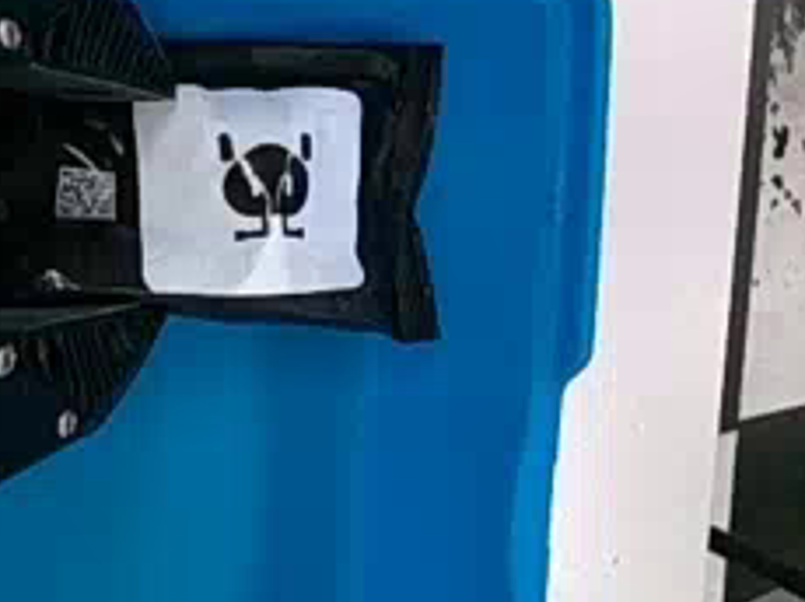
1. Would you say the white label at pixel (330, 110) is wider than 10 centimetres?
Nope.
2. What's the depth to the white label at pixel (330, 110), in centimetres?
Roughly 21.3 centimetres.
